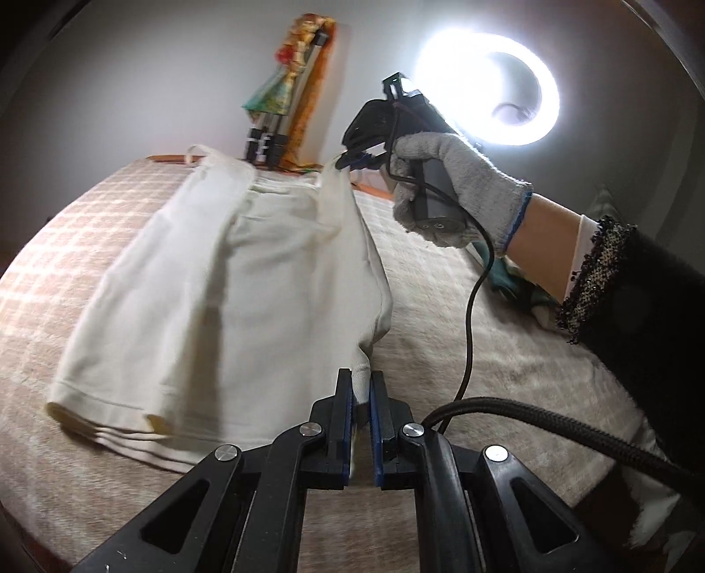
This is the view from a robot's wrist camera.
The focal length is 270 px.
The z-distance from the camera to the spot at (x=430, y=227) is 20.7 cm.
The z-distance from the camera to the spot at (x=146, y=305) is 15.5 cm.
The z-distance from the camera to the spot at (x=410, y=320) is 24.9 cm.
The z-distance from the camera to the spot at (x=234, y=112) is 40.4 cm.
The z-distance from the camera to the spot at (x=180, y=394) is 12.3 cm.
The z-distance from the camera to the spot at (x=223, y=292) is 19.2 cm.
